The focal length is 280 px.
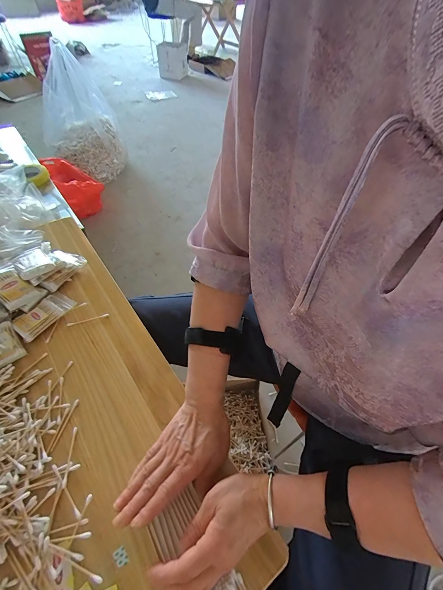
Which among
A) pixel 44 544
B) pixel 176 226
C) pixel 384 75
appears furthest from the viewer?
pixel 176 226

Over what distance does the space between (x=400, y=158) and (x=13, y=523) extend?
497 millimetres

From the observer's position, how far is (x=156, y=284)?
1.178m

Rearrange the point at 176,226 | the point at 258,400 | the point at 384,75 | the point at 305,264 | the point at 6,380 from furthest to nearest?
the point at 176,226 → the point at 258,400 → the point at 6,380 → the point at 305,264 → the point at 384,75

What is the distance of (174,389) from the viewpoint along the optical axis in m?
0.433

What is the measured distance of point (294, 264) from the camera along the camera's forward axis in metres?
0.242

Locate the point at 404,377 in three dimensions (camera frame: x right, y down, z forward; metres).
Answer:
(0.130, 0.059, 0.197)

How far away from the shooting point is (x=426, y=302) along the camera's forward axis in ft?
0.512

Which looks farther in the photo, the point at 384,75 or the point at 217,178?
the point at 217,178

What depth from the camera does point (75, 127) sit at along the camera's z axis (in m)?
1.467

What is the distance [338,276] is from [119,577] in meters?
0.394

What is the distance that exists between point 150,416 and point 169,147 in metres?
1.872

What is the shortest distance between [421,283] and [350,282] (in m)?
0.053

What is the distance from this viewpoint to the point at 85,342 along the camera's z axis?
478 mm

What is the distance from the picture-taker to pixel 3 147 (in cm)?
105.1

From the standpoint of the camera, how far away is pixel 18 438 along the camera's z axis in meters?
0.358

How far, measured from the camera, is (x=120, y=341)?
0.483 metres

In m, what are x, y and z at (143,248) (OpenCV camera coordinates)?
(-0.365, -0.219, 1.299)

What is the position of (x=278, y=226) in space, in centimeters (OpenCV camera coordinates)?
(5.4, -6.5, 26.0)

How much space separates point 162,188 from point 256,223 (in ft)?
4.843

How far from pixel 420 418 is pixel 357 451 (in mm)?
163

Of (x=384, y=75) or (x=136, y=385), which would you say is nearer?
(x=384, y=75)

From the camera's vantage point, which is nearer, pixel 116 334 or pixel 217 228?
pixel 217 228
